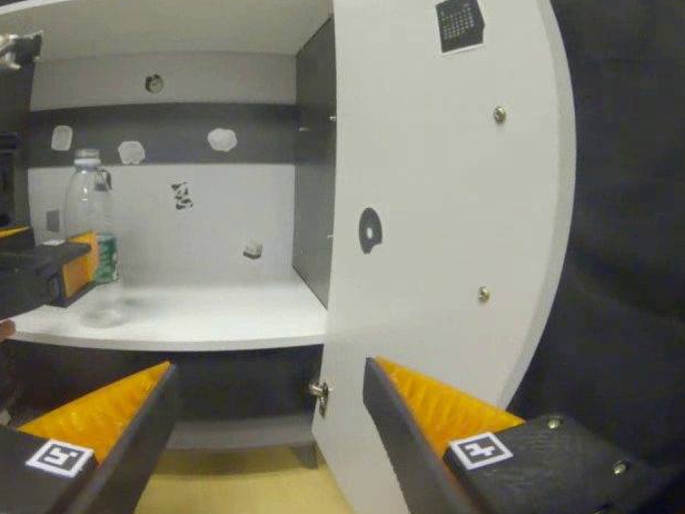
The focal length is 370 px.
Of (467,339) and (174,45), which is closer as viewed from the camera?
(467,339)

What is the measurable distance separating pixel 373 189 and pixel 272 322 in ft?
0.756

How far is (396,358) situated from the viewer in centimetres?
27.1

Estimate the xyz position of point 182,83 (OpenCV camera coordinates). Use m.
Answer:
(-0.256, -0.328, 0.481)

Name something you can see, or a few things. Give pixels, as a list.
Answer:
- yellow tabletop (265, 513)
- bottle (93, 216)

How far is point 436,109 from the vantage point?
20.1 centimetres

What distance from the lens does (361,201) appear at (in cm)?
31.7

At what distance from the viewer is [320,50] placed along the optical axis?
426 millimetres

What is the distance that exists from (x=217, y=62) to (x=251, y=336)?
506mm

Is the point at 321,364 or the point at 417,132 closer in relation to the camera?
the point at 417,132

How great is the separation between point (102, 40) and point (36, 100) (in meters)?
0.179

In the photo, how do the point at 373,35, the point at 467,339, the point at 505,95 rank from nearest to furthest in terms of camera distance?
the point at 505,95 → the point at 467,339 → the point at 373,35

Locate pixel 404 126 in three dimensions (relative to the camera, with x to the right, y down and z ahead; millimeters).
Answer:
(48, -104, 238)

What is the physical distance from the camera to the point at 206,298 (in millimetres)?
470

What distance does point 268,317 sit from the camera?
1.434 feet

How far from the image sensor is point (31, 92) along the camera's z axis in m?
0.357

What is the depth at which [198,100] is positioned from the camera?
50.2 cm

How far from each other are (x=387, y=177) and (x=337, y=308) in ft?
0.591
